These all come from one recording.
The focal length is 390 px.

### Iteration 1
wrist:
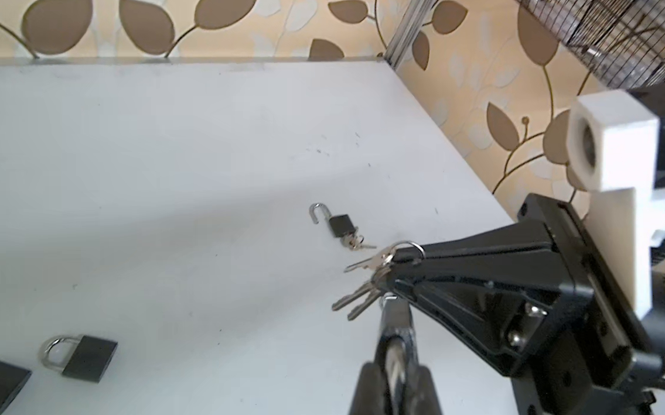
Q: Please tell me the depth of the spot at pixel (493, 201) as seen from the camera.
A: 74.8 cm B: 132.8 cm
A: A
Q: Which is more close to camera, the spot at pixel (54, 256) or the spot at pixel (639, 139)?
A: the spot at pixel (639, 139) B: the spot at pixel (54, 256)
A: A
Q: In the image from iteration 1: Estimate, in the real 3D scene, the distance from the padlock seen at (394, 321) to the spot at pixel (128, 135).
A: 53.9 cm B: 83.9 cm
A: A

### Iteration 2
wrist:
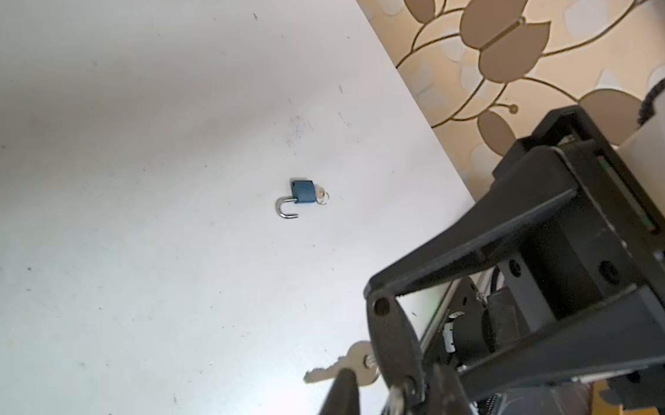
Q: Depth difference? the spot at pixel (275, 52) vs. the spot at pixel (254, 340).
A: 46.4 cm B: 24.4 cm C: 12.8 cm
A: C

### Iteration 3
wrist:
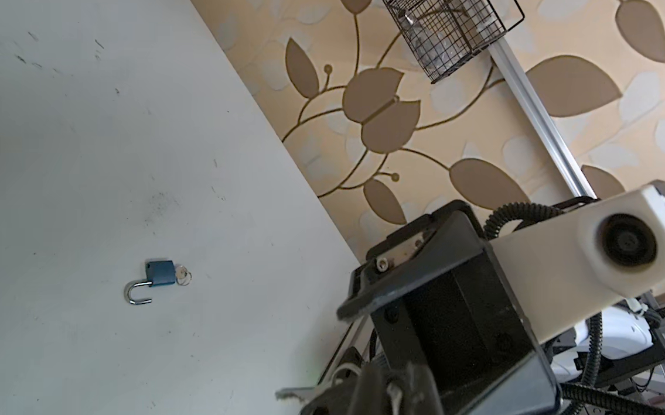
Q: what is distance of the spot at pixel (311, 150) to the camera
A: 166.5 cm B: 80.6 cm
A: B
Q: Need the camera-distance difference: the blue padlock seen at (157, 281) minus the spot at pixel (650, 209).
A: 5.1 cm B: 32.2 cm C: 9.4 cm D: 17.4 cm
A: B
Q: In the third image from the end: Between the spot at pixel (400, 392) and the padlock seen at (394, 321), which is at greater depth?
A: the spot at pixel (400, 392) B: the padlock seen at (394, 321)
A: B
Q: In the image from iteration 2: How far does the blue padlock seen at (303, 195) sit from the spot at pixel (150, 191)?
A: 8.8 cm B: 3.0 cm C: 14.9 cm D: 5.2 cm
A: C

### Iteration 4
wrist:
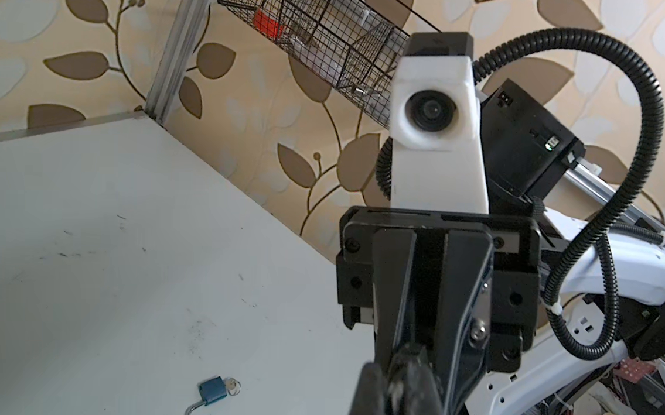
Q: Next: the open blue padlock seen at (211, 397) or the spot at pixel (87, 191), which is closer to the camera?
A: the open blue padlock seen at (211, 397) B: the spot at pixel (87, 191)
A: A

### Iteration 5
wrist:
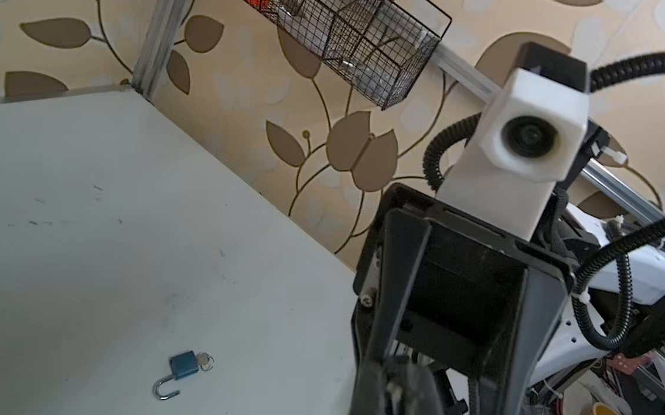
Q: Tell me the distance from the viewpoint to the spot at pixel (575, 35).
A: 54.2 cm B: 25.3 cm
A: A
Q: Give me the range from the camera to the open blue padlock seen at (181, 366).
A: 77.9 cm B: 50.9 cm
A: B
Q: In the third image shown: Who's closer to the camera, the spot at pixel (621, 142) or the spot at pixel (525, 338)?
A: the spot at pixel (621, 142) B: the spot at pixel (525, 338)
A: B
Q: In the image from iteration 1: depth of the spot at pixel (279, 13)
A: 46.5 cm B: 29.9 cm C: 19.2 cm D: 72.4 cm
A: D
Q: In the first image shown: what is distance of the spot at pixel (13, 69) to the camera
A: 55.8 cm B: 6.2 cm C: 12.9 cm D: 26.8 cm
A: A
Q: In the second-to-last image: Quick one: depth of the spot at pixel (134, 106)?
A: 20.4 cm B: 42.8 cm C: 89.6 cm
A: C
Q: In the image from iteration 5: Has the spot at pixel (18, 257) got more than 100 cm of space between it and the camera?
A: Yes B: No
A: B
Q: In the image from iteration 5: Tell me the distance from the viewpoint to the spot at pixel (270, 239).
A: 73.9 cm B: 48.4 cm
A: A
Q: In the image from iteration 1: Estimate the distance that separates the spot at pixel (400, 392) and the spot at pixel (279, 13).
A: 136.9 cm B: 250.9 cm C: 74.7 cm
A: C
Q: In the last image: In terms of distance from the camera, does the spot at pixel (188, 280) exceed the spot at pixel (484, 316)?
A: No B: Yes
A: B
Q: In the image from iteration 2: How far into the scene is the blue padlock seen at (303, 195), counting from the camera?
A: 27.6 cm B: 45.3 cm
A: B
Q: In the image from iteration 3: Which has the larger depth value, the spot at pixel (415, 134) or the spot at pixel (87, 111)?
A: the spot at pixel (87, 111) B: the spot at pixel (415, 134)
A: B
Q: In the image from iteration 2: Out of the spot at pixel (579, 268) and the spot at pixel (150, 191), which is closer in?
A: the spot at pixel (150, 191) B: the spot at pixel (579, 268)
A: B
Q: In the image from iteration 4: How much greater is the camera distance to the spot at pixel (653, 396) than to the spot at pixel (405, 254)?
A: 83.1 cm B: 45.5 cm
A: A
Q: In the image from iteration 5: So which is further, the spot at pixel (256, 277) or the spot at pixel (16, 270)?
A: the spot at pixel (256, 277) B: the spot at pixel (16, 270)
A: A
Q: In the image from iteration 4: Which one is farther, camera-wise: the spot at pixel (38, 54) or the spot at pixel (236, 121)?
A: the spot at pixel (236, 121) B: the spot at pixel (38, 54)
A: A
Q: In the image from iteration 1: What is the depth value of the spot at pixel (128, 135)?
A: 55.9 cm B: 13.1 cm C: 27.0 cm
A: A
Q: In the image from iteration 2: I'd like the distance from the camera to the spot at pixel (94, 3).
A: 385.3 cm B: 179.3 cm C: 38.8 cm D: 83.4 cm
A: C
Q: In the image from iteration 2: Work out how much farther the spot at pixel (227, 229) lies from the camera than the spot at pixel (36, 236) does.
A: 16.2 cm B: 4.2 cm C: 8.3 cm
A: C
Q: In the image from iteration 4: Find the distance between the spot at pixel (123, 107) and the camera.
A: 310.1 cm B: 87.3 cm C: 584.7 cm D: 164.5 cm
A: B
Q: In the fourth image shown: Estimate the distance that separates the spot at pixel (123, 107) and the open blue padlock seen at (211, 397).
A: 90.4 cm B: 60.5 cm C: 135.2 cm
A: B
